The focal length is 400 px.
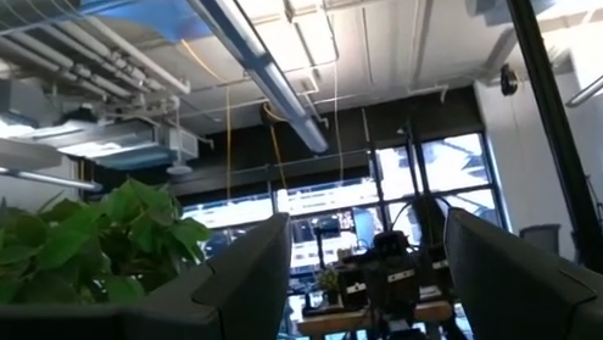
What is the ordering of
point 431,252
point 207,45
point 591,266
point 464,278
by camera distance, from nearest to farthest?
point 464,278
point 431,252
point 591,266
point 207,45

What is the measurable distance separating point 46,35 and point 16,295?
11.303 ft

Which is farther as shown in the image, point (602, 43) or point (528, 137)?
point (528, 137)

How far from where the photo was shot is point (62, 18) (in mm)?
2391

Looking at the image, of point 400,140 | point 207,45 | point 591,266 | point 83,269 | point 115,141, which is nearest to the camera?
point 83,269

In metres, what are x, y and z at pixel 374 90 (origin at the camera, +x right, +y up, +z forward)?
(0.933, 1.006, 4.930)

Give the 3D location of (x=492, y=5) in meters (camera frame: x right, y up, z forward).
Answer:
(1.773, 1.525, 3.477)

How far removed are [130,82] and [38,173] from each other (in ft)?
5.244

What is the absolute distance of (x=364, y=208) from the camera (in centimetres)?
512.1

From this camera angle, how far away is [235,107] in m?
4.879

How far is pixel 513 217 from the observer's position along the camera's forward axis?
459.9 centimetres

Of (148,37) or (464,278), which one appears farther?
(148,37)

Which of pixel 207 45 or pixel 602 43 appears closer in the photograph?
pixel 207 45

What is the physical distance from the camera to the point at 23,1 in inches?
87.91

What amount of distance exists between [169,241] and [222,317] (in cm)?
34.6

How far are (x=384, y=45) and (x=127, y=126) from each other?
2.943 meters

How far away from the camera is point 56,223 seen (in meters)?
0.332

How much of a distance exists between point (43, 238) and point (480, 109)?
5.371 meters

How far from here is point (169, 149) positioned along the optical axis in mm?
4842

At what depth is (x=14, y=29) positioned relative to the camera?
2417 mm

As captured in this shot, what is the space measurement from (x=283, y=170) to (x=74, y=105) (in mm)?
2520

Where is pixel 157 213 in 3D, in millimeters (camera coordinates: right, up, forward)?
(-136, -42, 388)

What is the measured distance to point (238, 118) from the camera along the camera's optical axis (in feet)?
16.994
